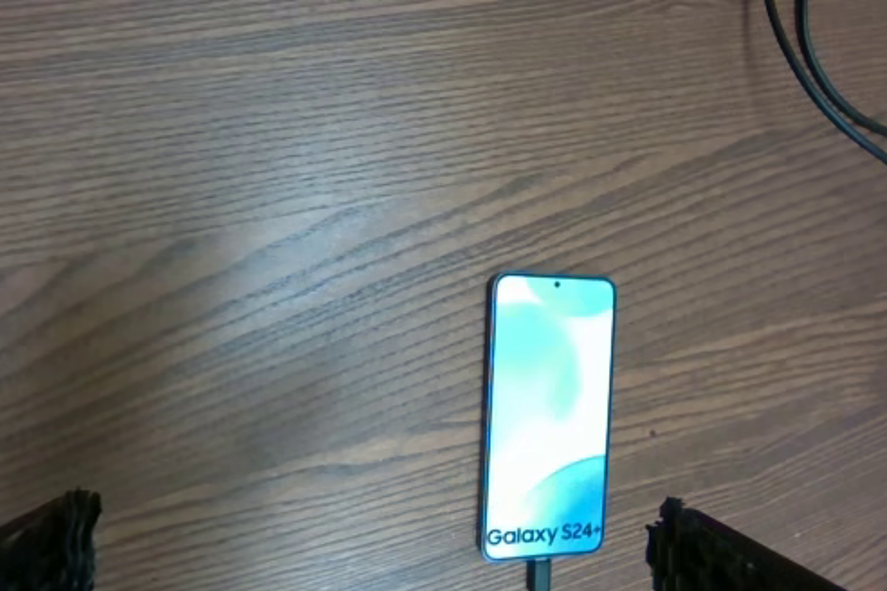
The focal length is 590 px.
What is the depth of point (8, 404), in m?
0.264
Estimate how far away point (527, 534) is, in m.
0.323
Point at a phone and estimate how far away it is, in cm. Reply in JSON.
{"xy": [552, 309], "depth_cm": 32.1}
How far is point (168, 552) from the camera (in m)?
0.284
